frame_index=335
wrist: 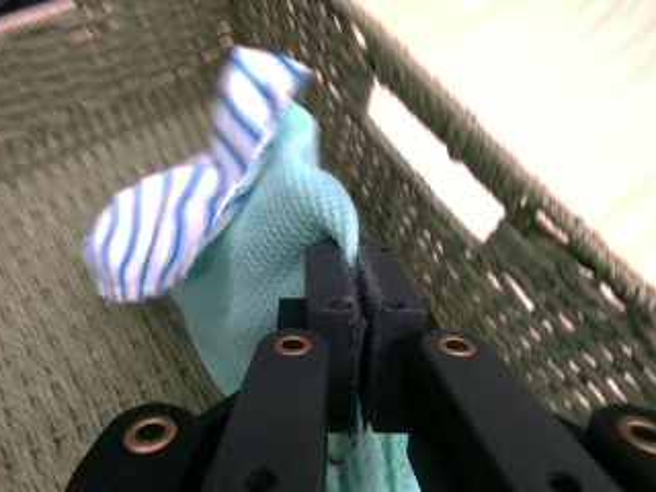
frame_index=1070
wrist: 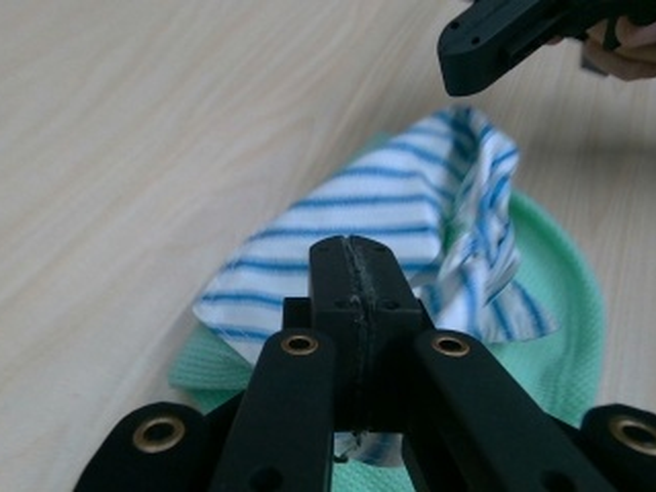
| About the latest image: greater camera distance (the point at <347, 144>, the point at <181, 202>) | the point at <347, 144> |
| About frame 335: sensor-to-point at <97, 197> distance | 0.26 m |
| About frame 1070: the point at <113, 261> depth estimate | 0.19 m |
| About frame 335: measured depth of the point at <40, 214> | 0.25 m |
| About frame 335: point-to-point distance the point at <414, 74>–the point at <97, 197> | 0.20 m |
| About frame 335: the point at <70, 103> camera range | 0.28 m |
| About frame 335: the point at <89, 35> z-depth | 0.25 m |
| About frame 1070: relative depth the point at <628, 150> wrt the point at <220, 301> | 0.15 m |
